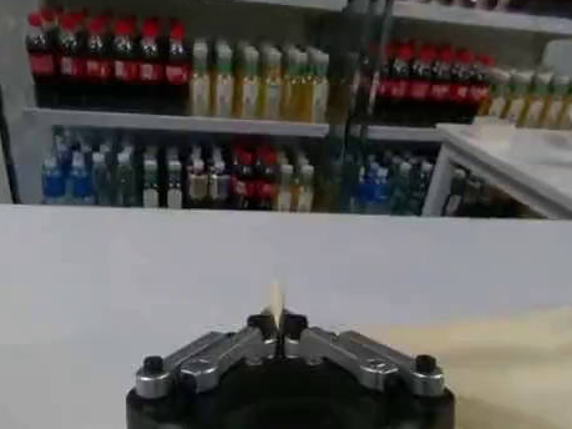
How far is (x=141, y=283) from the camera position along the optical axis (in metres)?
0.386

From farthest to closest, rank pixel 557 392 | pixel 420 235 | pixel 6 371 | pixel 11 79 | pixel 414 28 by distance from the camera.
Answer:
pixel 414 28 → pixel 11 79 → pixel 420 235 → pixel 557 392 → pixel 6 371

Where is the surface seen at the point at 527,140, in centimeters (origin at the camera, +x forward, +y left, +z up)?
(112.7, -62.5, 19.3)

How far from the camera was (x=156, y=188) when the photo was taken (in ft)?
4.084

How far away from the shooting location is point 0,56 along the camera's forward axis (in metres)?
0.940

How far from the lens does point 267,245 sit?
0.478 m

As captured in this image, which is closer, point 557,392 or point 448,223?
point 557,392

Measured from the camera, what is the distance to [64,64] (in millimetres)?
1043

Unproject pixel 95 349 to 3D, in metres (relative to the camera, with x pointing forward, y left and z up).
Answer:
(0.310, 0.150, -0.107)

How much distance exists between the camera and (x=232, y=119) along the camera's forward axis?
121.1 cm

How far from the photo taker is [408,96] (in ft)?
4.342

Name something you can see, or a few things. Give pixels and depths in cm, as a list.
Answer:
- shirt [550,361]: 36.7 cm

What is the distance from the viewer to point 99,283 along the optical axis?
37.8 cm

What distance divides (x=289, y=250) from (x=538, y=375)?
0.831 ft

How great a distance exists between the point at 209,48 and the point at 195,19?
0.256 metres

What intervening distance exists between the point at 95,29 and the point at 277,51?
506mm

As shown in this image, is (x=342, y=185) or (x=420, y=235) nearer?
(x=420, y=235)

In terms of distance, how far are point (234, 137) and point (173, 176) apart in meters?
0.275
